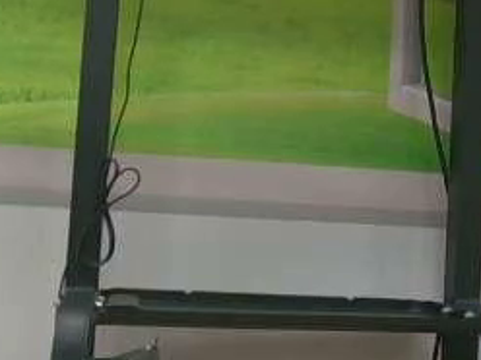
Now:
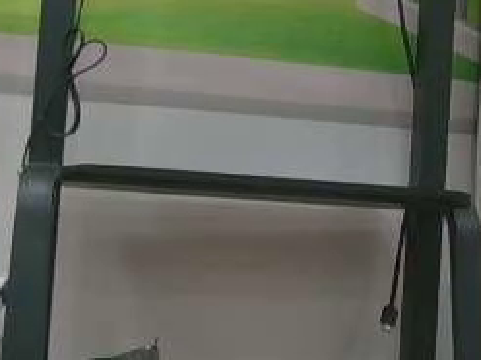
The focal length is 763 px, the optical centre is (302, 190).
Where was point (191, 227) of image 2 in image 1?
[225, 333]
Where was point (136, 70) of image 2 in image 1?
[170, 179]
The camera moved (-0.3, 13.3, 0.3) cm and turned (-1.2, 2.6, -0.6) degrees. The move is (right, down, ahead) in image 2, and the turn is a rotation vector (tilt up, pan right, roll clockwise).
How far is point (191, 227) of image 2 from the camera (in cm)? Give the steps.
Same point in image 1: (225, 333)
Lens distortion: small
Without the rotation = (225, 333) rotated by (1.2, -2.6, 0.6) degrees = (189, 316)
Shift in y = 316 - 227 = 89 px
Pixels from centre = 316 - 190 = 126 px
Depth = (focal length * move down - pixels from centre * move ahead) / shift = (763 * 13.3 - 126 * 0.3) / 89 = (10147.9 - 37.8) / 89 = 10110.1 / 89 = 113.6 cm
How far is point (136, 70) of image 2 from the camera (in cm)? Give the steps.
Same point in image 1: (170, 179)
Lens distortion: small
Without the rotation = (170, 179) rotated by (1.2, -2.6, 0.6) degrees = (134, 161)
Shift in y = 161 - 70 = 91 px
Pixels from centre = 161 - 190 = -29 px
Depth = (focal length * move down - pixels from centre * move ahead) / shift = (763 * 13.3 - (-29) * 0.3) / 91 = (10147.9 - (-8.7)) / 91 = 10156.6 / 91 = 111.6 cm
